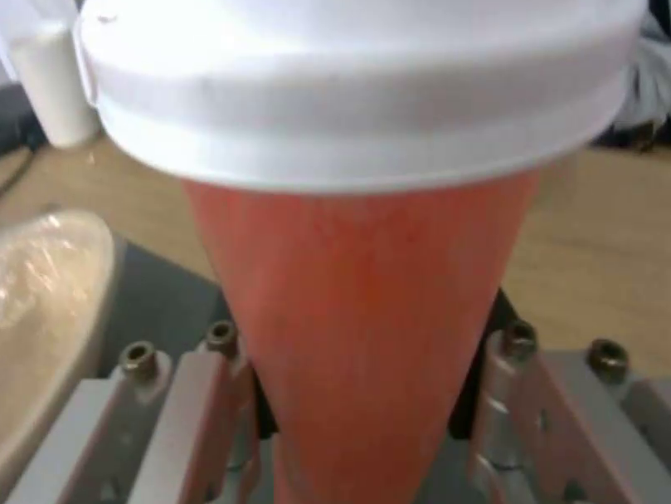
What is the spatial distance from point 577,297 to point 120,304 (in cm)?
29.4

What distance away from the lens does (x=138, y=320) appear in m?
0.263

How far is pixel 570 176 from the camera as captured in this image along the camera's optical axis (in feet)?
1.015

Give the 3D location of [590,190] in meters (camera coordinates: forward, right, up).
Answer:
(0.298, 0.184, 0.033)

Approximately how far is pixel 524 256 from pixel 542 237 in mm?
21

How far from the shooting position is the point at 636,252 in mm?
260

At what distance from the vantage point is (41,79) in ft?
1.376

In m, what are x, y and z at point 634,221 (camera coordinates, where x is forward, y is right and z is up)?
(0.276, 0.199, 0.015)

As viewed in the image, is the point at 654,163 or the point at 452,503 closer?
the point at 452,503

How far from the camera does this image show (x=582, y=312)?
0.237m

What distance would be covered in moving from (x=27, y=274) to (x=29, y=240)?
1.6cm

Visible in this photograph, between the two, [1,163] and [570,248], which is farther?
[1,163]

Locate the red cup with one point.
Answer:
(363,288)

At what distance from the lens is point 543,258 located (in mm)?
264

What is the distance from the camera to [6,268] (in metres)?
0.235

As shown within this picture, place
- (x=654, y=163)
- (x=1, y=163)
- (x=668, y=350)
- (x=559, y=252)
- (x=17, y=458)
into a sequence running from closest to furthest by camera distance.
(x=17, y=458) → (x=668, y=350) → (x=559, y=252) → (x=654, y=163) → (x=1, y=163)

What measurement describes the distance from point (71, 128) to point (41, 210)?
9.9 centimetres

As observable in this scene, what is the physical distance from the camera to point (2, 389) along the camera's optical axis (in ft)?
0.716
